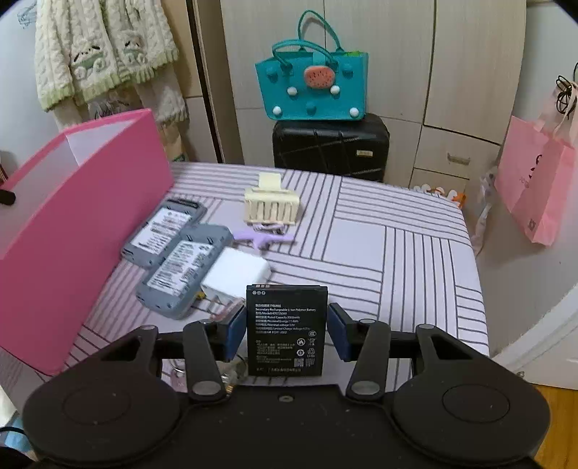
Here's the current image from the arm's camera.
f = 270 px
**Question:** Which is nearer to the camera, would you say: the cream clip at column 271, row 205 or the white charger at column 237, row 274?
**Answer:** The white charger.

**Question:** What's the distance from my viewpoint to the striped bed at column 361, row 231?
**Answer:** 26.8 cm.

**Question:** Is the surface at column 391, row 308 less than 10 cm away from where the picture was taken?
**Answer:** No.

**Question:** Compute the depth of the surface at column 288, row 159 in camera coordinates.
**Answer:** 81.1 cm.

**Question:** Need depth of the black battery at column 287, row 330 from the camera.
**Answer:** 13.0 cm.

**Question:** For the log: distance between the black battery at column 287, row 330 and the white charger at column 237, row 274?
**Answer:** 9.6 cm.

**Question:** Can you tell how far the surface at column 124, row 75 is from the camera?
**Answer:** 69.8 cm.

